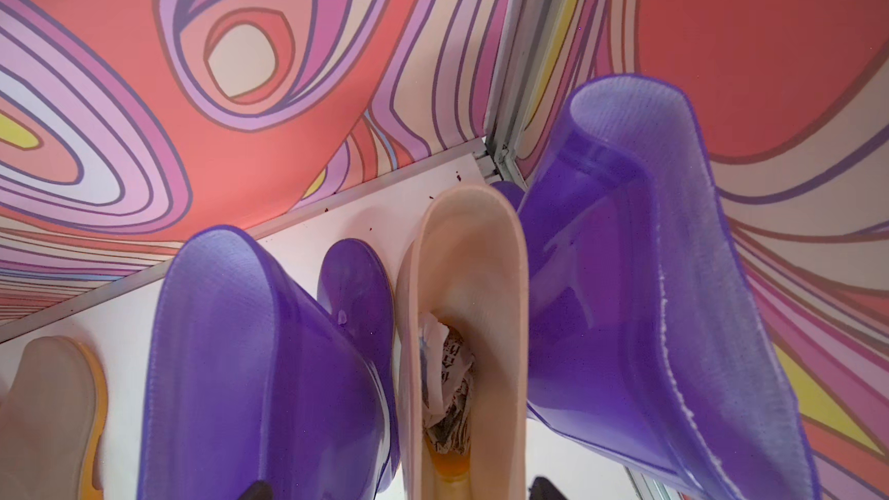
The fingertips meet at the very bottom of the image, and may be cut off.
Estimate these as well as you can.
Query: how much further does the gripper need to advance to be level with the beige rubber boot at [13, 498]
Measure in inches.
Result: approx. 5.7 inches
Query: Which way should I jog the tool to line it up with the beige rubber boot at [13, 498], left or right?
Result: left
